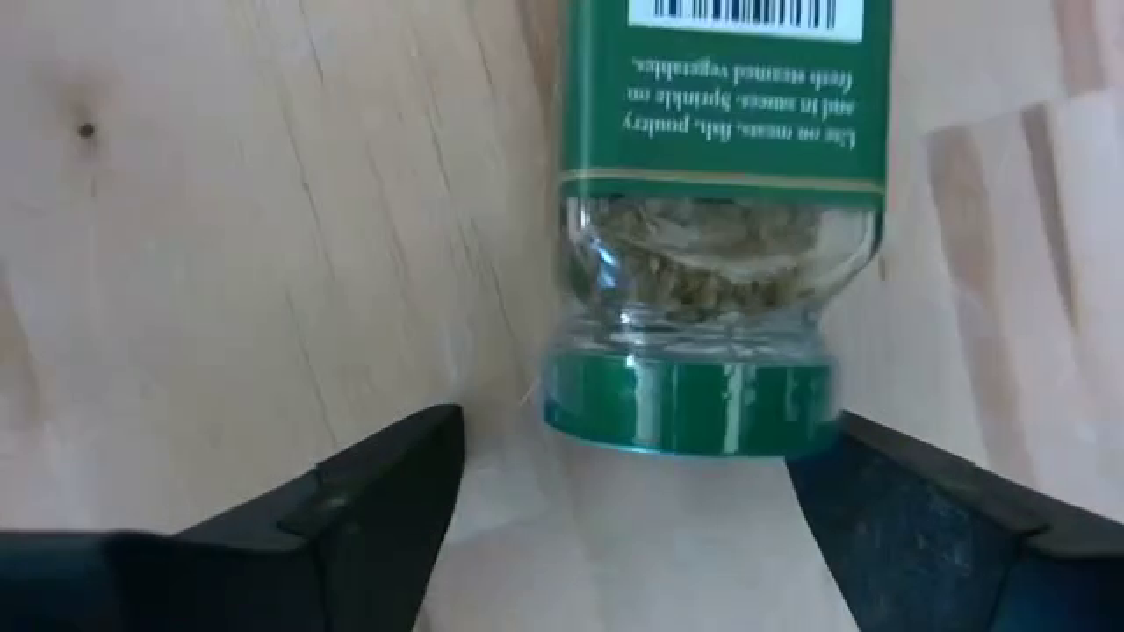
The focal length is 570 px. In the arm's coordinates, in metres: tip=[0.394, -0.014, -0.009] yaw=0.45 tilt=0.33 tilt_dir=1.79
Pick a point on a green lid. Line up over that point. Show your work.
Green lid: at (684, 395)
Spot straight below the gripper: (618, 419)
Error right in the image ≈ 0.002 m
Error up in the image ≈ 0.010 m
Image right, in the arm's axes = (cos(yaw), sin(yaw)) = (cos(0.45), sin(0.45)) = (0.900, 0.435)
Image up, in the arm's axes = (-sin(yaw), cos(yaw)) = (-0.435, 0.900)
Move = error right × image right + error up × image up = 0.002 × (0.900, 0.435) + 0.010 × (-0.435, 0.900) = (-0.003, 0.010) m
Goal = tip + move = (0.394, -0.014) + (-0.003, 0.010) = (0.391, -0.004) m
Distance to move = √((-0.003)² + 0.010²) = 0.010 m
Lined up to begin with (within 0.02 m)? 0.010 < 0.02, so yes
